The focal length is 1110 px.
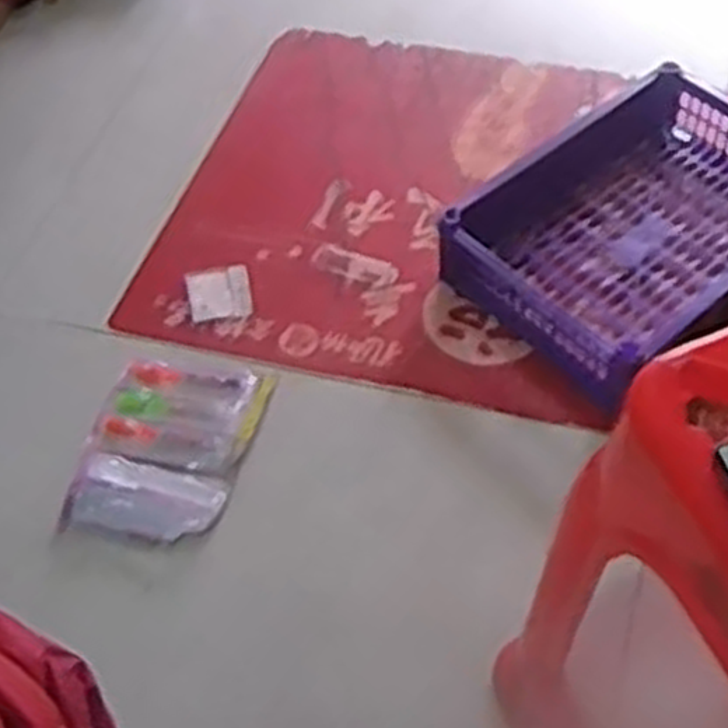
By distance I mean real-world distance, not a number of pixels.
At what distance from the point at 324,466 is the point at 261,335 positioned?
208mm

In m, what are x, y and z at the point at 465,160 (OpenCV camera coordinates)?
(0.134, -0.269, 1.454)

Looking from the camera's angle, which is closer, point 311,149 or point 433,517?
point 433,517

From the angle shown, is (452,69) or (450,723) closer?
(450,723)

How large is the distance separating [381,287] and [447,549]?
0.36m

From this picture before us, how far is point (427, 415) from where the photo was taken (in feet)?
4.01

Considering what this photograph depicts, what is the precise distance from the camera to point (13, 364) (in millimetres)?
1307

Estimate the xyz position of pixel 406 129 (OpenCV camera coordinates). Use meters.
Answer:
(0.059, -0.322, 1.513)

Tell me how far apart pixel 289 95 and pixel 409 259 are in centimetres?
38.0

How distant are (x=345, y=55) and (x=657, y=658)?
3.294ft

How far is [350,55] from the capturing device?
1.65 m

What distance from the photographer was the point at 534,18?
170.0 cm

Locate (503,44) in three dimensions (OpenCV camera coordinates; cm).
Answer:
(21.1, -48.6, 166.3)

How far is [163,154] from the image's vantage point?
5.082 feet

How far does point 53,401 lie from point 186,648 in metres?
0.34

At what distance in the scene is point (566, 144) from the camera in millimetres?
1378

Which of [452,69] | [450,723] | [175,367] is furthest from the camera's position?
[452,69]

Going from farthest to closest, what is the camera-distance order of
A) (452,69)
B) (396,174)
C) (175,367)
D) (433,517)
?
(452,69), (396,174), (175,367), (433,517)

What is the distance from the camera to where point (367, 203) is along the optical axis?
1423 millimetres

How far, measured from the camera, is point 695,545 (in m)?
0.59

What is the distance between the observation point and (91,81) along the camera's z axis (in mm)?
1691

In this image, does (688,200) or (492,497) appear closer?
(492,497)

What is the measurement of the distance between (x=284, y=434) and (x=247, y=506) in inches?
3.56
